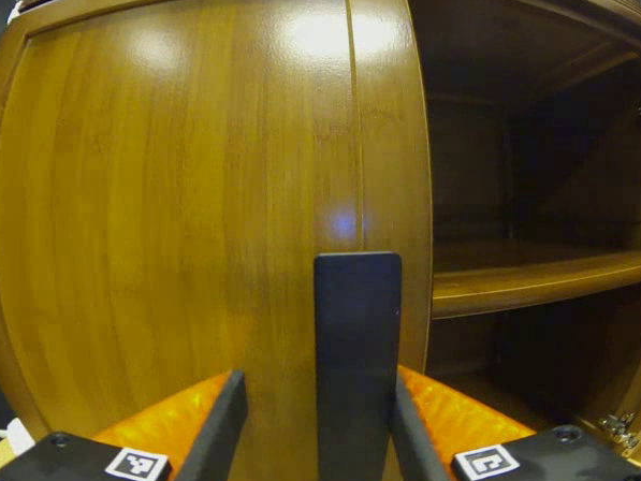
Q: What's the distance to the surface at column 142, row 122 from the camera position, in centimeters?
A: About 14.5 centimeters.
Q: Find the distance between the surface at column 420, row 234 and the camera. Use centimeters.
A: Roughly 16.0 centimeters from the viewpoint.
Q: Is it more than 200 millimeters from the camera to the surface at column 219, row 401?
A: No.
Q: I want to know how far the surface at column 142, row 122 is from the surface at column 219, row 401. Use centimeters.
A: Approximately 14.9 centimeters.
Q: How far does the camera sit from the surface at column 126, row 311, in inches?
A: Roughly 6.1 inches from the viewpoint.
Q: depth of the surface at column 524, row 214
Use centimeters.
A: 47.0 centimeters, roughly.
